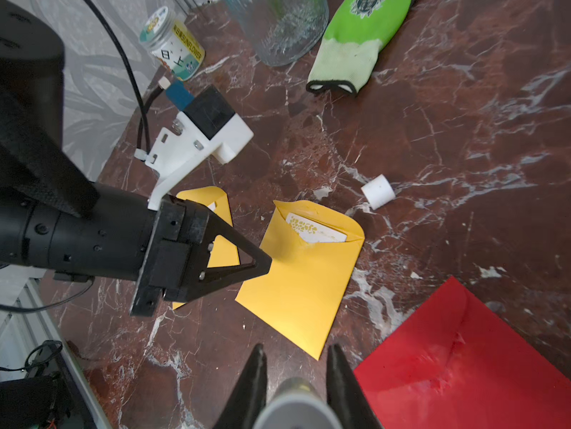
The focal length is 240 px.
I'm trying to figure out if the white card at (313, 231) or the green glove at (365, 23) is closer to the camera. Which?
the white card

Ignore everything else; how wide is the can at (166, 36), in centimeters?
7.6 cm

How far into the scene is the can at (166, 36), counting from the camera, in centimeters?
43.4 cm

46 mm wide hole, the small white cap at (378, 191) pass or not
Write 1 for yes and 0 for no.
1

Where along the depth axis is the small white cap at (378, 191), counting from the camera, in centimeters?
21.5 cm

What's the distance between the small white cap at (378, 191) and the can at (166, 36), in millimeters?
469 mm

